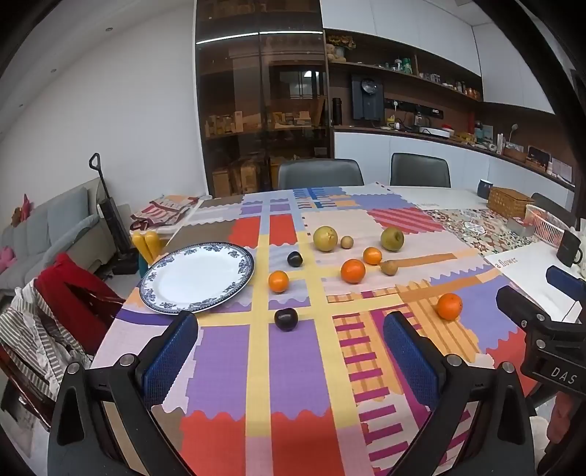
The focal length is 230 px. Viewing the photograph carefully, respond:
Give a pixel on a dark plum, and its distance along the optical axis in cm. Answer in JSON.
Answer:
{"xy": [286, 319], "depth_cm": 26.7}

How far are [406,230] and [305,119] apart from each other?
1174mm

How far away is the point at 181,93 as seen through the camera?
50.07 inches

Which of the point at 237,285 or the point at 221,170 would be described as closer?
the point at 237,285

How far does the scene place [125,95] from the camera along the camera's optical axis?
3.805ft

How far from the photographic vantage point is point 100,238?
149.9 centimetres

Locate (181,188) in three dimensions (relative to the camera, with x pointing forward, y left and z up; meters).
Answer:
(1.645, 0.895, 0.498)

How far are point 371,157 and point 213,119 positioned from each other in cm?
107.4

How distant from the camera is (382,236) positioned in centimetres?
42.0

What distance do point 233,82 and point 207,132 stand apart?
384mm

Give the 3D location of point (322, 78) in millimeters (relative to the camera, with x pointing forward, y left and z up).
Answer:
(1132, -207, 1095)

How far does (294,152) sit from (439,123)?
144.9 cm

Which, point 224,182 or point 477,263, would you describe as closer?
point 477,263

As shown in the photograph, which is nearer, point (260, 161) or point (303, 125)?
point (303, 125)

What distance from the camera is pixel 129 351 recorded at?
22.9cm

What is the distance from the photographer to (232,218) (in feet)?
2.049

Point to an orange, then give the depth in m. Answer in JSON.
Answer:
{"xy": [449, 306], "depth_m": 0.242}

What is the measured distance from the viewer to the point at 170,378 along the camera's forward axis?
0.233 ft

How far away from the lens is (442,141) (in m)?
1.232
